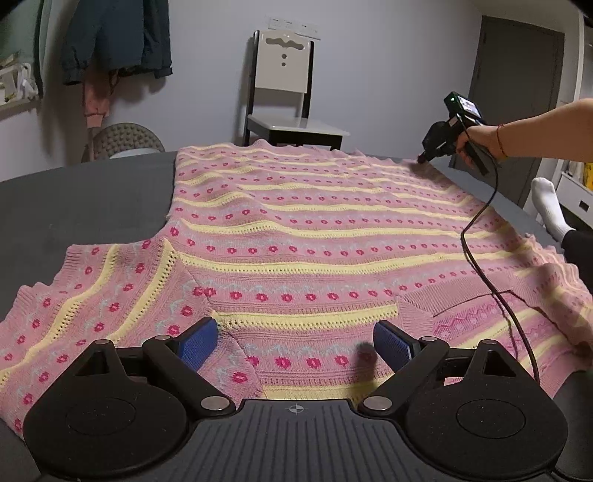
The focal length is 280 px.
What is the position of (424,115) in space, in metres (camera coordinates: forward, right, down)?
(1.851, 1.001, -1.119)

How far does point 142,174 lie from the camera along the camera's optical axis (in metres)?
0.327

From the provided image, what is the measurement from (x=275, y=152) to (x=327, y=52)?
136.5 cm

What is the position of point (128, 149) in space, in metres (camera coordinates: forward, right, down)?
(1.177, -0.881, -0.556)

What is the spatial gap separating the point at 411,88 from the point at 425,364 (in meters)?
2.191

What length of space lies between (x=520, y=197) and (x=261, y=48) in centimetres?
225.7

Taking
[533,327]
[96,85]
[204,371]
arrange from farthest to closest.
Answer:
[96,85] > [533,327] > [204,371]

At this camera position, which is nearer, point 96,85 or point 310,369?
point 310,369

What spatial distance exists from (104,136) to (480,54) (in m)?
3.051

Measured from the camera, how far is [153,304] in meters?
0.152

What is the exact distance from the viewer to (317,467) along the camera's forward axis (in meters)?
0.042

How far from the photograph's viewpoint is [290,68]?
4.072 feet

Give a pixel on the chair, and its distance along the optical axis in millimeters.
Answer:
(284, 93), 1340 millimeters

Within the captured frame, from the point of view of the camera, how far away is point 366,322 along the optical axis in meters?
0.172

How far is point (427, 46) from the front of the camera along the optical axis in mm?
1488

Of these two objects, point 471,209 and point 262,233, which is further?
point 471,209

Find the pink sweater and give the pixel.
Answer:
(315, 237)

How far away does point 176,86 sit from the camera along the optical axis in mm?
1124

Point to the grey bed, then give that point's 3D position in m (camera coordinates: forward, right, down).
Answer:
(81, 208), at (0.235, -0.238, -0.053)

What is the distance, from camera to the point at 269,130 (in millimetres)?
1036
